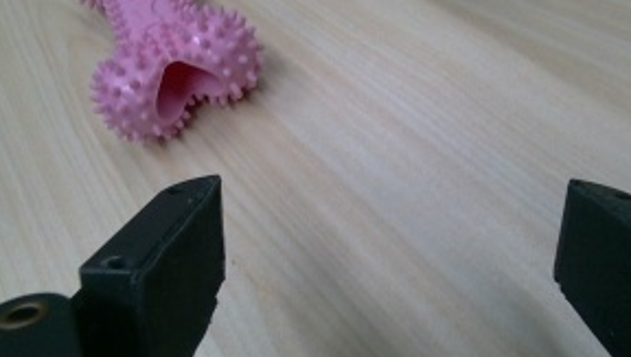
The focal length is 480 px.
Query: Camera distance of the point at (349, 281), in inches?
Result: 5.2 in
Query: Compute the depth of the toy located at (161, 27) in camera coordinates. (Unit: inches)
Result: 6.3 in
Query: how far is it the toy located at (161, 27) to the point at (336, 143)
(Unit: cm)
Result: 7.1 cm
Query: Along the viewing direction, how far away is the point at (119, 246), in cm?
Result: 7.0 cm
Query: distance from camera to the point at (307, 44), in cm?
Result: 18.3 cm
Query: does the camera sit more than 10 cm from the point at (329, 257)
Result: Yep
